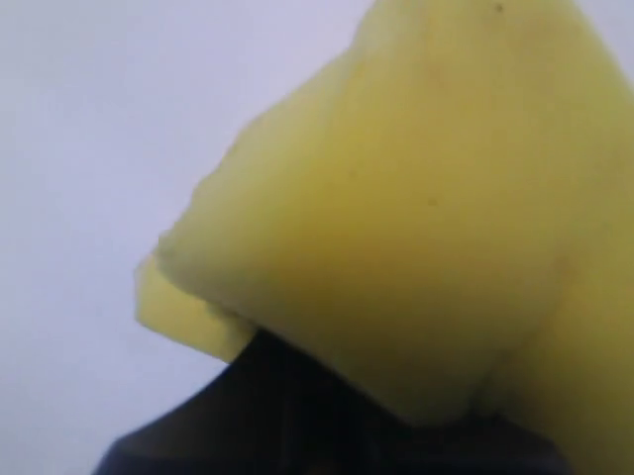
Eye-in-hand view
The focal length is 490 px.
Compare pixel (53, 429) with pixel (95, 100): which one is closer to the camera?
Pixel (95, 100).
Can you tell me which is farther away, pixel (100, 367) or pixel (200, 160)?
Pixel (100, 367).
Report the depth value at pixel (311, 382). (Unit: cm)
About 7.7 centimeters.
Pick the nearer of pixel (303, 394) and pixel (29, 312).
Pixel (303, 394).
